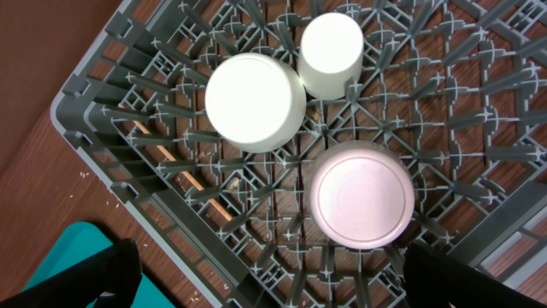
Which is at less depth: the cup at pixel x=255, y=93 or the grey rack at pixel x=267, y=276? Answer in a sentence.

Out of the cup at pixel x=255, y=93 and the grey rack at pixel x=267, y=276, closest to the camera is the cup.

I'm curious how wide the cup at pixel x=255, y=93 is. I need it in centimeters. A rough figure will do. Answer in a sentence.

The physical width of the cup at pixel x=255, y=93 comes out to 11 cm.

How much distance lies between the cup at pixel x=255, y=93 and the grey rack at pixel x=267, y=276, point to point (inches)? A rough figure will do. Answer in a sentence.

In the real scene, the cup at pixel x=255, y=93 and the grey rack at pixel x=267, y=276 are separated by 10 in, point to point.

